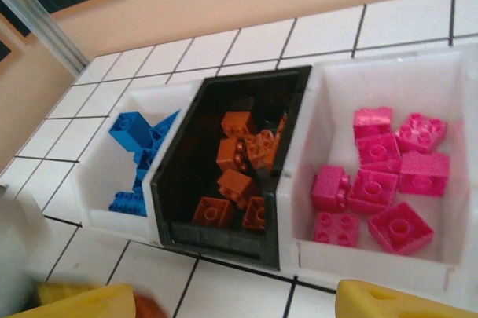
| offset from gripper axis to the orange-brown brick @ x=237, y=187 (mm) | right: 8, down: 62 |
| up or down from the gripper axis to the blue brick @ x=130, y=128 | down |
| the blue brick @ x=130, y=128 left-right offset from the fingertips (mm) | left: 112 |
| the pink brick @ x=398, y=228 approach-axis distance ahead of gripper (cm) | 12.3 |
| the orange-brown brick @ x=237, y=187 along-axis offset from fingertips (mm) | 196 |
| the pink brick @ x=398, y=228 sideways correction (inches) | right: 4.9 |
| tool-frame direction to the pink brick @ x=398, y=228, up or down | down |
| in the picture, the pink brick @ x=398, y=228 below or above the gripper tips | above |
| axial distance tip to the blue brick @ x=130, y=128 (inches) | 10.9 |
